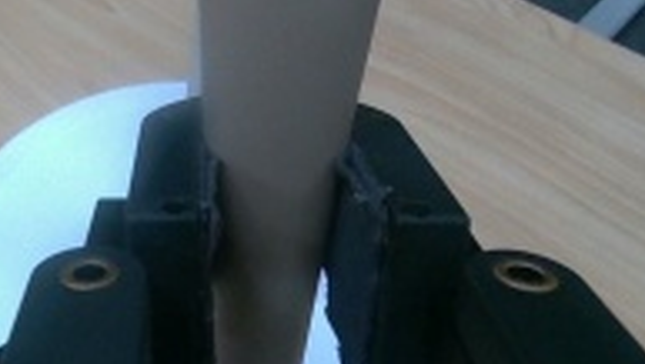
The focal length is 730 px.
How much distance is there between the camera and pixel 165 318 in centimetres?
7.7

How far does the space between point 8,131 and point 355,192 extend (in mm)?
304

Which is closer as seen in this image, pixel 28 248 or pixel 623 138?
pixel 28 248

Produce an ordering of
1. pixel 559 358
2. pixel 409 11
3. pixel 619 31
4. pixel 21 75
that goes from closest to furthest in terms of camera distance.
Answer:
pixel 559 358
pixel 21 75
pixel 409 11
pixel 619 31

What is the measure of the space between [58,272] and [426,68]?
36.6 cm

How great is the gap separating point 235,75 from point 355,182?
20 millimetres

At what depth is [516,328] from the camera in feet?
0.224

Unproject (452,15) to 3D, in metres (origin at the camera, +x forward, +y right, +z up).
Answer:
(0.456, 0.077, 0.102)

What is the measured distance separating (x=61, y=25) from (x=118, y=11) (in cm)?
3.6

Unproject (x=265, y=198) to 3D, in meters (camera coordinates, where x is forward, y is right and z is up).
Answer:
(0.086, -0.007, -0.002)

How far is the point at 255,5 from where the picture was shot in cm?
7.0

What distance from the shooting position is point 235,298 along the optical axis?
0.098 metres

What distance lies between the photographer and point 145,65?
1.284ft

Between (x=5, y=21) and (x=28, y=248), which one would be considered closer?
(x=28, y=248)

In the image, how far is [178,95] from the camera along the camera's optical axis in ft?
1.203

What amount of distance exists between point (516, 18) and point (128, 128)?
251mm

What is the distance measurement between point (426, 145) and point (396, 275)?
1.002ft

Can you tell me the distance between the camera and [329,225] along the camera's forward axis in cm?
9.4

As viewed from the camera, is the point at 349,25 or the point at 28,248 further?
the point at 28,248

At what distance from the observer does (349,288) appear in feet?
0.289

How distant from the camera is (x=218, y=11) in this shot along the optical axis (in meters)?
0.072

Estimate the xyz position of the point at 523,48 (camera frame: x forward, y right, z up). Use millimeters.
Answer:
(442, 113, 78)

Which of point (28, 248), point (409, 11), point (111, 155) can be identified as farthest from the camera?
point (409, 11)
